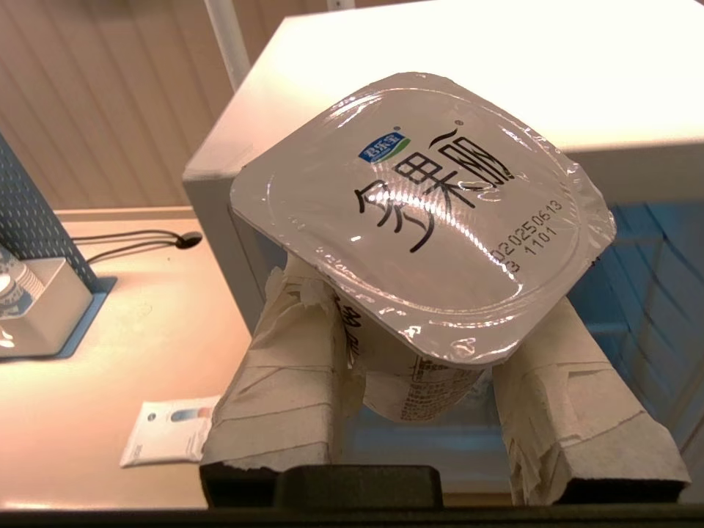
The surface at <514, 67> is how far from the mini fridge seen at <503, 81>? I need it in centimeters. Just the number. 2.4
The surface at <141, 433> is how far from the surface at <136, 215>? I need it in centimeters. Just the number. 59.0
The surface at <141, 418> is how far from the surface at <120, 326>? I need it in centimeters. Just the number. 22.6
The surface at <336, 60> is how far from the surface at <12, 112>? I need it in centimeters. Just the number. 91.6
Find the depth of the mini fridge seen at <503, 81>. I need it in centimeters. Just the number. 31.3
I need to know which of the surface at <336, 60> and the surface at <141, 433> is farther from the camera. surface at <141, 433>
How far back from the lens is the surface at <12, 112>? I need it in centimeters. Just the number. 99.2
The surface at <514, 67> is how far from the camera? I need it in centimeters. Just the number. 32.8
